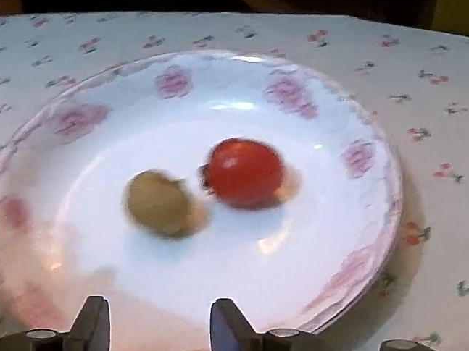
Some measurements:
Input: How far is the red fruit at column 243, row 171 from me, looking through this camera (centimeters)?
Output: 22.5 centimeters.
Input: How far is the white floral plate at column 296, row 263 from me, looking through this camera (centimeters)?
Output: 21.4 centimeters.
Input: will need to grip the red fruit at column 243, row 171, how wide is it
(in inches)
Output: 1.3 inches.
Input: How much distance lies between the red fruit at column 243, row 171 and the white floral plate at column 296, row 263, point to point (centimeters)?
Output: 4.4 centimeters.
